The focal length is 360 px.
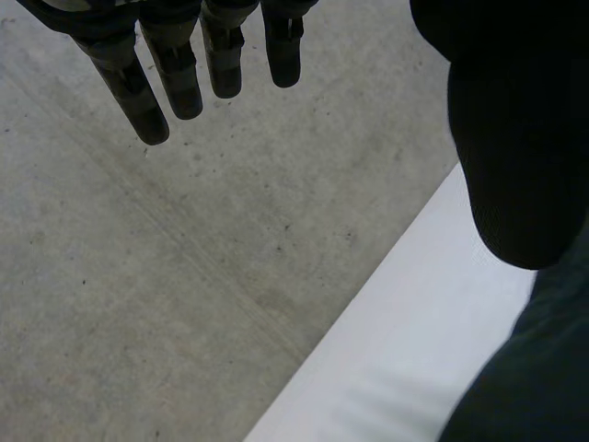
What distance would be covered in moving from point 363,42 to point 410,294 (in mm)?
561

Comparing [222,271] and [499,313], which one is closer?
[499,313]

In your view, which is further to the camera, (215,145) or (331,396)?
(215,145)

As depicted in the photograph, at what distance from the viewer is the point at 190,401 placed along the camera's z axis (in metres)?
0.508

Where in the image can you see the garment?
(538, 387)

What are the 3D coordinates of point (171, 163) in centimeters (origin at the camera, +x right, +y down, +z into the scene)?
(-19.6, -9.6, 57.3)

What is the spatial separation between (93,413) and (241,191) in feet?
1.227

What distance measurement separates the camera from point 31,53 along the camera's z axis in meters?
0.539

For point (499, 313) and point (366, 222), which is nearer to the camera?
point (499, 313)

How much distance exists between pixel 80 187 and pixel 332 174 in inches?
16.09

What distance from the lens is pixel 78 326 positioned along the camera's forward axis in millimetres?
482

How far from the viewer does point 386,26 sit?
794 millimetres

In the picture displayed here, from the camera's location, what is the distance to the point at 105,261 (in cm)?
51.0

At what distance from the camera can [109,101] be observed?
56.2 centimetres

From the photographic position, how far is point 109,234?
0.520 meters

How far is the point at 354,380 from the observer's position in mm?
406

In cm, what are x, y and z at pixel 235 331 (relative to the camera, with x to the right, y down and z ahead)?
(-9.2, 16.4, 54.8)

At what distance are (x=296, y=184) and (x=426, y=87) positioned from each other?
40.3 centimetres
